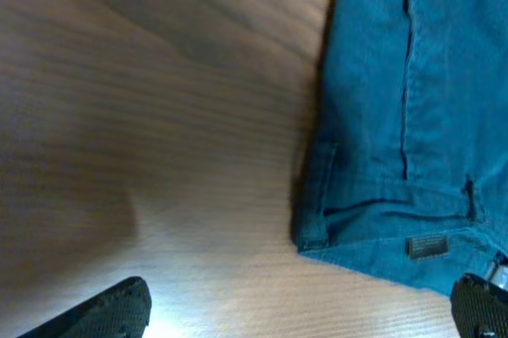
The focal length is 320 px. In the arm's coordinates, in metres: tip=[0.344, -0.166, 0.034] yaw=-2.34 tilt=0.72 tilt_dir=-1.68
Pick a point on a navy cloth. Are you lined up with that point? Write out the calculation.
Navy cloth: at (402, 184)
Where the gripper would land if it went straight down: (235, 256)
Gap right in the image ≈ 0.097 m
Gap up in the image ≈ 0.027 m
Image right, in the arm's axes = (cos(yaw), sin(yaw)) = (cos(-2.34), sin(-2.34)) = (-0.696, -0.718)
Image up, in the arm's axes = (-sin(yaw), cos(yaw)) = (0.718, -0.696)
Move = gap right × image right + gap up × image up = 0.097 × (-0.696, -0.718) + 0.027 × (0.718, -0.696) = (-0.048, -0.088) m
Goal = tip + move = (0.344, -0.166) + (-0.048, -0.088) = (0.296, -0.254) m
Distance to move = √((-0.048)² + (-0.088)²) = 0.100 m
Lined up (within 0.02 m)? 0.100 ≥ 0.02, so no
